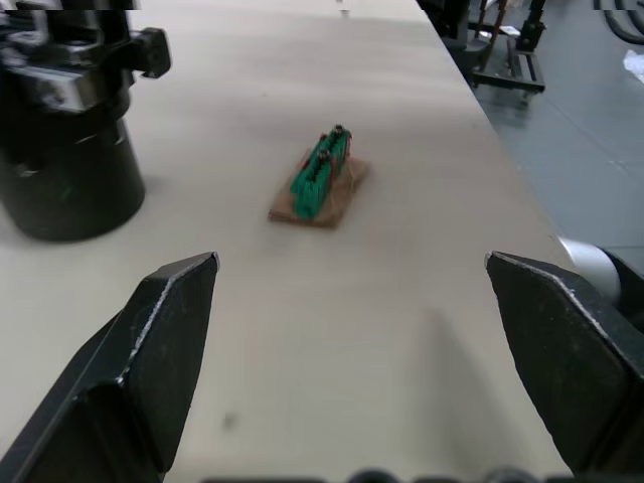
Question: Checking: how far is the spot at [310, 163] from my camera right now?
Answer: 6.1 in, roughly.

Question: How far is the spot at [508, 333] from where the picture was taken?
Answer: Its depth is about 3.5 in.

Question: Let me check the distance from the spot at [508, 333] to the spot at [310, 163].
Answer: I'd say 3.7 in.

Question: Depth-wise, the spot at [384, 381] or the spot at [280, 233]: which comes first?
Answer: The spot at [384, 381] is the nearer one.

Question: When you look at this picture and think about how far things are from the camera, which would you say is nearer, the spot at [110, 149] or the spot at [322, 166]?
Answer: The nearer one is the spot at [110, 149].

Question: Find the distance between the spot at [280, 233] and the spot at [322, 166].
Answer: approx 1.2 in

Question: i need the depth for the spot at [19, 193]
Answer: It's 4.9 in away.

